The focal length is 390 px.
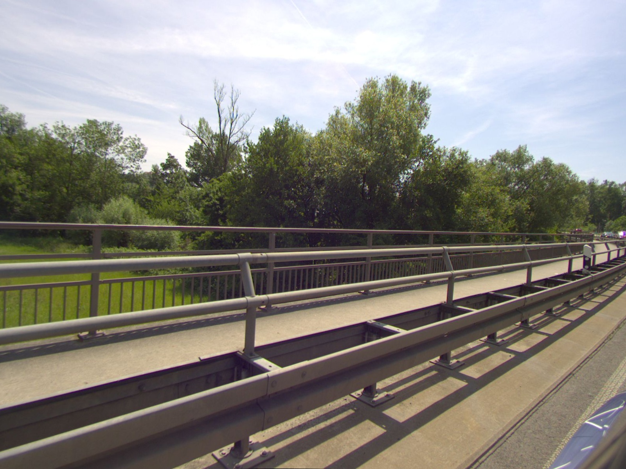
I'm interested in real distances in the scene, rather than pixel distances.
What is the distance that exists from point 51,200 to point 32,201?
32.4 feet

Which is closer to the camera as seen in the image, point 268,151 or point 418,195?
point 418,195

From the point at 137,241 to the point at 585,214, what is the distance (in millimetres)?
58457

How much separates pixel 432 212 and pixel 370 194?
165 inches

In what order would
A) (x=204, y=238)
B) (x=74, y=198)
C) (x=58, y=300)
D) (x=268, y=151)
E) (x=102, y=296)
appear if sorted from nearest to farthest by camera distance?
1. (x=58, y=300)
2. (x=102, y=296)
3. (x=268, y=151)
4. (x=204, y=238)
5. (x=74, y=198)

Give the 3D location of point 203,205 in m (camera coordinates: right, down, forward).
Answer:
(-9.20, -2.34, 32.03)

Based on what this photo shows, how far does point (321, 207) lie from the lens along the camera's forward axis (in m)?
24.4

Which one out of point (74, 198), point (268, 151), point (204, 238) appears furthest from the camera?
point (74, 198)

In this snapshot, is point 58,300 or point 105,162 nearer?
point 58,300

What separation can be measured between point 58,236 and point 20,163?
18.5 meters

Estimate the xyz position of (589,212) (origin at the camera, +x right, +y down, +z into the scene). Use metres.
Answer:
(36.77, -2.91, 54.70)

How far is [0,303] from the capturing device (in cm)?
1961

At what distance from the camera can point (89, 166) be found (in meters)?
61.1

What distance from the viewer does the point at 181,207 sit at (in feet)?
162

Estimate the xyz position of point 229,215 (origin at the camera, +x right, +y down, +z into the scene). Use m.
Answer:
(-5.47, -1.21, 24.88)

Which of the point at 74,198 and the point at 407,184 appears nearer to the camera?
the point at 407,184

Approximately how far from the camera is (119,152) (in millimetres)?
55483

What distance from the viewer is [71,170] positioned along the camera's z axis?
192 feet

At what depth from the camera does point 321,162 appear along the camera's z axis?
25157 mm

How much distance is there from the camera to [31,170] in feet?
214

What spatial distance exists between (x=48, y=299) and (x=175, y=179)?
118 ft

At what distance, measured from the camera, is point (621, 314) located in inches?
292

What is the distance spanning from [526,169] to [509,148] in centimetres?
455
